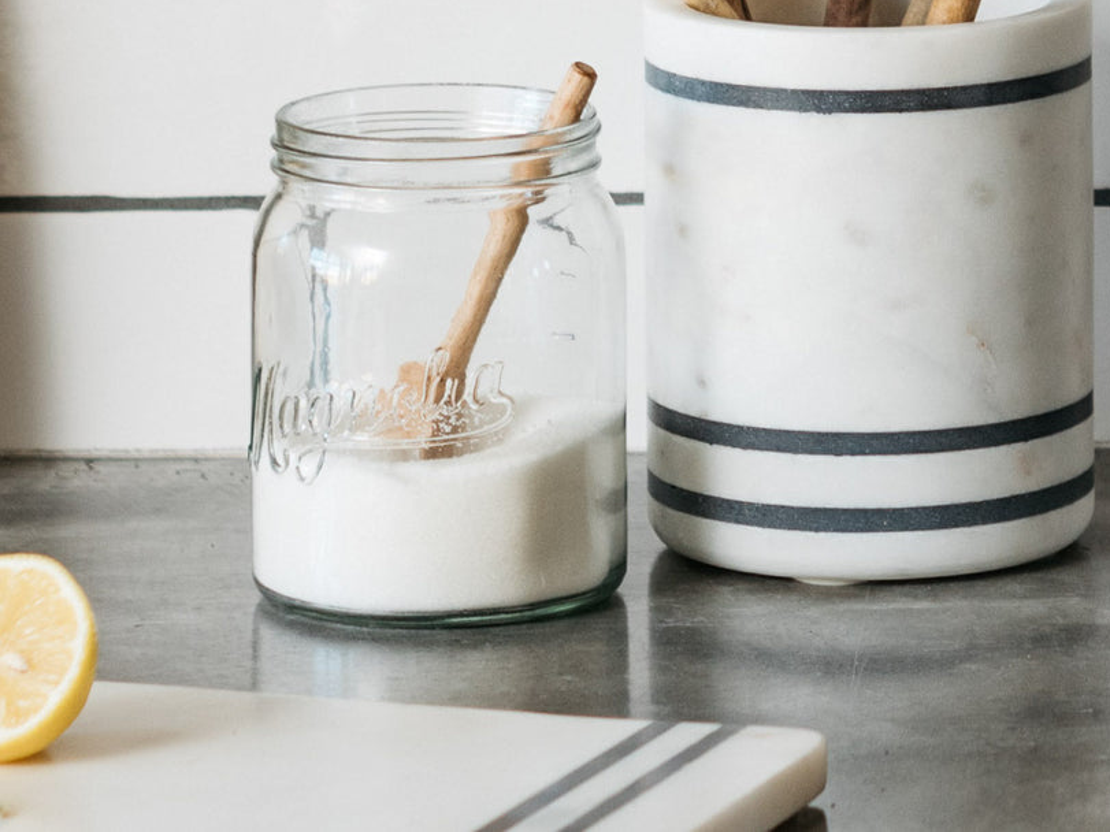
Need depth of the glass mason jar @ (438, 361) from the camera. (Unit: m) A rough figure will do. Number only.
0.88
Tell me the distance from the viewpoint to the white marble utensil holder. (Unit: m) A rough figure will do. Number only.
0.88
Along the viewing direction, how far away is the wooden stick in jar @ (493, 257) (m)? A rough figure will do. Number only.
0.88
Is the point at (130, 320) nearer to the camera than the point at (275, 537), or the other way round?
point at (275, 537)
